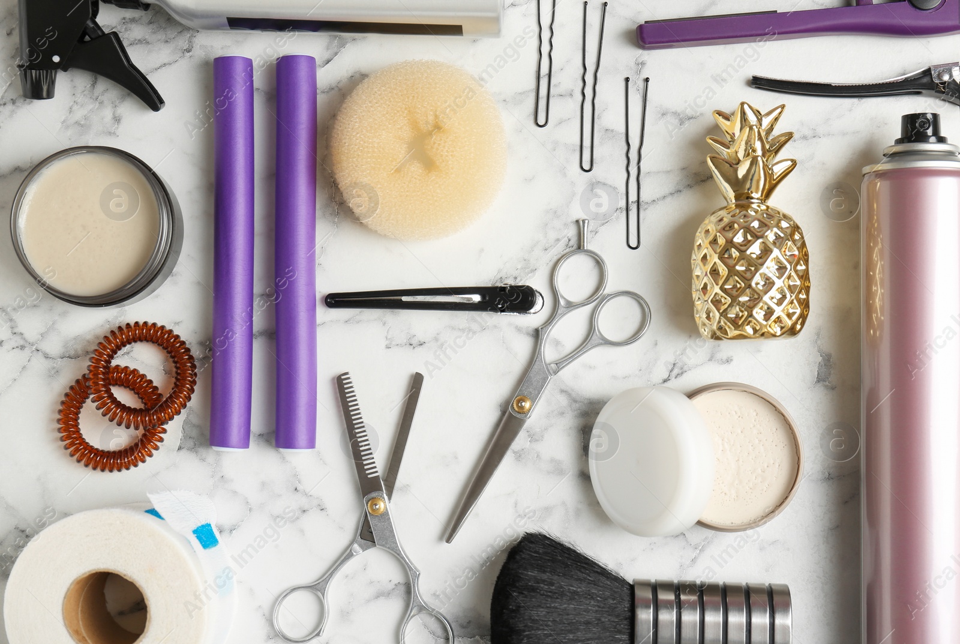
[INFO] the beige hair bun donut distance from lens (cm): 40.1
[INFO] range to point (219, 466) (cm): 43.3
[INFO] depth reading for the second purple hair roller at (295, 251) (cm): 41.5
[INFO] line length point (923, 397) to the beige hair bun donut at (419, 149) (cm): 25.5
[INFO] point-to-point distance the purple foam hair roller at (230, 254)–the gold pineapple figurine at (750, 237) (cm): 24.3
